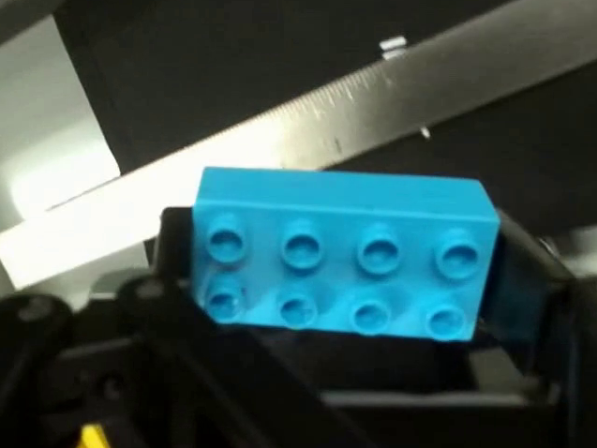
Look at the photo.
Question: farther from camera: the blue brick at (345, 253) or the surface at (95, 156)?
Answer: surface at (95, 156)

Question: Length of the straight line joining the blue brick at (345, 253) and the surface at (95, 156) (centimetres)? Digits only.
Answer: 20.4

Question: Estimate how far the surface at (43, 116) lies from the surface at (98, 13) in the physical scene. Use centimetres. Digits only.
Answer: 7.0

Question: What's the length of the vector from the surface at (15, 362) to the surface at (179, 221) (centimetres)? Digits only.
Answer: 5.9

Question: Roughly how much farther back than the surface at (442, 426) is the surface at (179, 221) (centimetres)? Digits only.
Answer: 5.5

